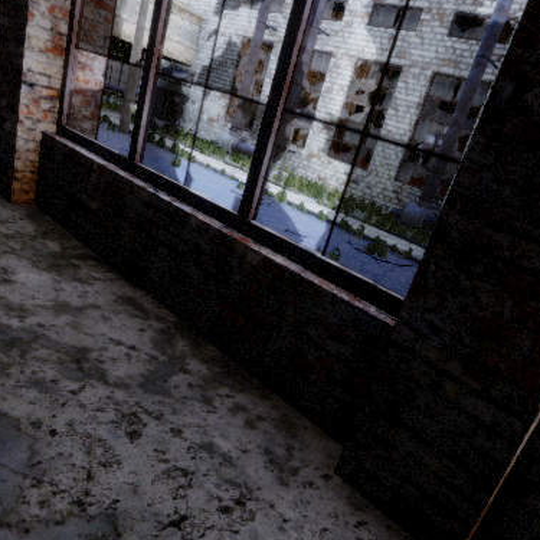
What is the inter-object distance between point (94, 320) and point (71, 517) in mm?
1445

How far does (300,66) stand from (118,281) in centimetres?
2461

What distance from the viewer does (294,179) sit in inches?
918

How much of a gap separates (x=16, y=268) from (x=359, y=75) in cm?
4186

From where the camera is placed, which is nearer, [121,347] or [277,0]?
[121,347]

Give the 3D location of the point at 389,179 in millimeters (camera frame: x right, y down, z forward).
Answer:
(6070, -4520, 23284)

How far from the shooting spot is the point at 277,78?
2.65 m

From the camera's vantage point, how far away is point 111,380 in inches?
90.1

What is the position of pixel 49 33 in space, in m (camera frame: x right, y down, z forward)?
(-1.85, -1.98, 4.16)

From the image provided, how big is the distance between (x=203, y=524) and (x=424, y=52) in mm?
24368

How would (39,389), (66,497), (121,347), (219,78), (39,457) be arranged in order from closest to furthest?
(66,497)
(39,457)
(39,389)
(121,347)
(219,78)

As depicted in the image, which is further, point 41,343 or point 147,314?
point 147,314

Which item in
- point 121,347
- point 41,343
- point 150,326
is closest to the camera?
point 41,343

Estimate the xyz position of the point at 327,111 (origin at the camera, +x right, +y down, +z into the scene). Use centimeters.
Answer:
(321, -860, 2575)

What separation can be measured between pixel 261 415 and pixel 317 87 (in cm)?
3847

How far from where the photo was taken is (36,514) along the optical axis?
4.92 feet

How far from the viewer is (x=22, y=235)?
3.79m

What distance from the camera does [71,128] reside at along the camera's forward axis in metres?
4.33

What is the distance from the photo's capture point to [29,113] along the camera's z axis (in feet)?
14.0

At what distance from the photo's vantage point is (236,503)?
5.74 ft

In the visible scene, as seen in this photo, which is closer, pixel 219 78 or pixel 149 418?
pixel 149 418

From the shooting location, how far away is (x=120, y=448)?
6.14 feet

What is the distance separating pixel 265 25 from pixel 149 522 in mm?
29801
